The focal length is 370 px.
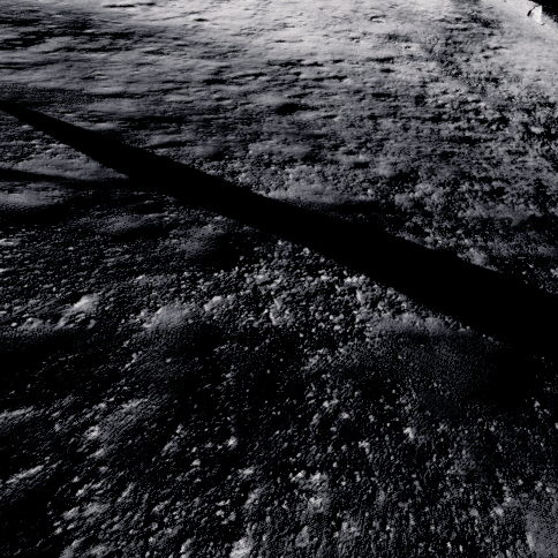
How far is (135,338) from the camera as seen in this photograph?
2.82m

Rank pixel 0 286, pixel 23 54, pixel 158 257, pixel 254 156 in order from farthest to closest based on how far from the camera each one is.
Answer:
pixel 23 54
pixel 254 156
pixel 158 257
pixel 0 286

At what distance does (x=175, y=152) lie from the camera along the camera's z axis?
7.51 metres

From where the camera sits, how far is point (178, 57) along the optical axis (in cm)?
1494

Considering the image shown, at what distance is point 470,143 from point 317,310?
38.7 feet

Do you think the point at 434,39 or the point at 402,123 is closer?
the point at 402,123

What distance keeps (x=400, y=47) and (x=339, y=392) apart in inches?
1044

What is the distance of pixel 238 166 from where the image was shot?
24.2ft

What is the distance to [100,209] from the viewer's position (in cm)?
497

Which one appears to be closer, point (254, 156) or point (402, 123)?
point (254, 156)

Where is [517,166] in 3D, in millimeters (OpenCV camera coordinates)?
(7357, -3452, 10896)

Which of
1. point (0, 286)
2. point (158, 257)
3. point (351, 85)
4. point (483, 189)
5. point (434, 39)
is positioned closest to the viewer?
point (0, 286)

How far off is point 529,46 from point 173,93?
1321 inches

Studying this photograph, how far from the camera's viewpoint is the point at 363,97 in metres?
14.8

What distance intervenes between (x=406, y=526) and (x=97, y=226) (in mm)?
4244

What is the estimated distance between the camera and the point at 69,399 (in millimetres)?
2194

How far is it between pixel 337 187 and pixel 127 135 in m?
4.45

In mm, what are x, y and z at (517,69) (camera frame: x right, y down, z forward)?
(16308, -14244, 24472)

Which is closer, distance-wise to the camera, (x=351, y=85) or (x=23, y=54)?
(x=23, y=54)

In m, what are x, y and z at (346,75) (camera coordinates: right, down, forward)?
(3.10, -9.08, 16.80)

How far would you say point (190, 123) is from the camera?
943cm

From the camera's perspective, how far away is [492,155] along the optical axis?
37.8 ft

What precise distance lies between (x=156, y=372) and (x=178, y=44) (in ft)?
57.0
